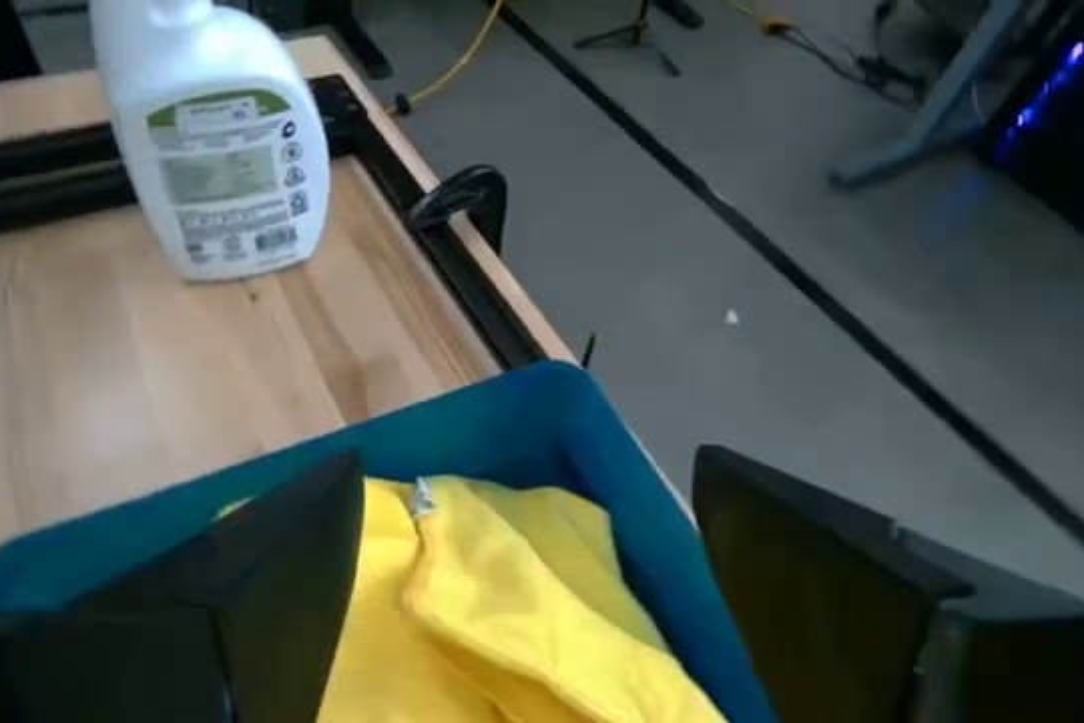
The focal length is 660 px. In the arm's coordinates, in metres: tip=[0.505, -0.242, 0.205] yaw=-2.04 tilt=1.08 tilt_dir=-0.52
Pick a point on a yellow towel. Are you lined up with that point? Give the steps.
Yellow towel: at (494, 591)
Going straight down, the gripper lands at: (472, 692)
Gap right in the image: about 0.006 m
Gap up in the image: about 0.029 m
Image right, in the arm's axes = (cos(yaw), sin(yaw)) = (cos(-2.04), sin(-2.04)) = (-0.452, -0.892)
Image up, in the arm's axes = (-sin(yaw), cos(yaw)) = (0.892, -0.452)
Move = gap right * image right + gap up * image up = 0.006 * (-0.452, -0.892) + 0.029 * (0.892, -0.452) = (0.023, -0.018) m
New position = tip + move = (0.505, -0.242) + (0.023, -0.018) = (0.528, -0.260) m
Distance to move = sqrt(0.023^2 + (-0.018)^2) = 0.029 m
Lined up (within 0.02 m)? 0.029 >= 0.02, so no
